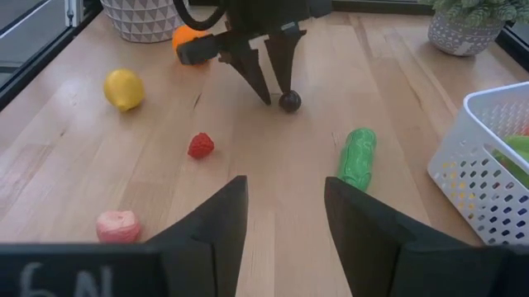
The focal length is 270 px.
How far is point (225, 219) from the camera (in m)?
0.068
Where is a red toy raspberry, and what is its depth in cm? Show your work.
Position in the image: (201, 145)
Endpoints: (191, 155), (209, 137)
Apparent size = √((209 - 191)² + (155 - 137)²) = 25 px
Real size ≈ 2.6 cm
Distance from the camera = focal length × real size / apparent size = 270 × 2.6 / 25 = 28.1 cm
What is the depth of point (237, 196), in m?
0.083
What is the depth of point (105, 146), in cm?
29.0
